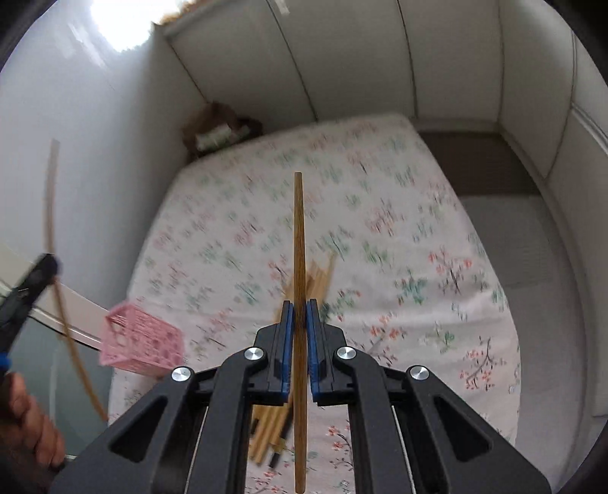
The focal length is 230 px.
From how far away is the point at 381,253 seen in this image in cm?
26.4

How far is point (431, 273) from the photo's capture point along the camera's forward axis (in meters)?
0.229

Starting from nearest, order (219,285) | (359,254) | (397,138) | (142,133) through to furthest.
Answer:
(359,254)
(219,285)
(397,138)
(142,133)

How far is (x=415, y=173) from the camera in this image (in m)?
0.304

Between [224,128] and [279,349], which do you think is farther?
[224,128]

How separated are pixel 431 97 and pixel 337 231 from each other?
0.769m

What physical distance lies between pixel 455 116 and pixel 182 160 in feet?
3.408

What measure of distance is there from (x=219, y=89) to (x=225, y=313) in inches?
33.63

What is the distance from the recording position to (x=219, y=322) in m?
0.286

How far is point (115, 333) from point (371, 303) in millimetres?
332

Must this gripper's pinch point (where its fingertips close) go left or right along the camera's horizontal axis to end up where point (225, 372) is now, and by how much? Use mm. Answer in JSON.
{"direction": "left", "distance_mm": 25}

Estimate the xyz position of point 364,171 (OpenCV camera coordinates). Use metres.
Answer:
(0.100, -0.124, 0.338)

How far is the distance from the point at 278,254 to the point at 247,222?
0.088 meters

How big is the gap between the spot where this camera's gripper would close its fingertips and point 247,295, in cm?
18.0

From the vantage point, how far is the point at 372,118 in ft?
1.318

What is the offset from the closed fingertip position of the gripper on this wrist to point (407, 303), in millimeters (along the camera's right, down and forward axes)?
(112, 18, 95)

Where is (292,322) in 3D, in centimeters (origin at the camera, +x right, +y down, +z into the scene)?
(-0.3, 3.2, 10.2)

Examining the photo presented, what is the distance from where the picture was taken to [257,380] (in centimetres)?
6.7

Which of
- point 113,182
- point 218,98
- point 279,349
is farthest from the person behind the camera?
point 218,98

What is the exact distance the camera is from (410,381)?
0.060 metres

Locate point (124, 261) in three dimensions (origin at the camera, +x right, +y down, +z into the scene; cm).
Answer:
(-44.8, 2.3, 47.5)

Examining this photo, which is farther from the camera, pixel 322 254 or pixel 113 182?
pixel 113 182

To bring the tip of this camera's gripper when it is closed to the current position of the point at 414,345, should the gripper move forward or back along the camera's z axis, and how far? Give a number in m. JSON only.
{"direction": "forward", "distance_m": 0.069}

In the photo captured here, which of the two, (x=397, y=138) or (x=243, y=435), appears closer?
(x=243, y=435)

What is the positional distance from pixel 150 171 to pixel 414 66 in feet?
3.015

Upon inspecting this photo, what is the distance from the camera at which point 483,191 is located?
0.576 metres

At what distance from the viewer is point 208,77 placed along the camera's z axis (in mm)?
661
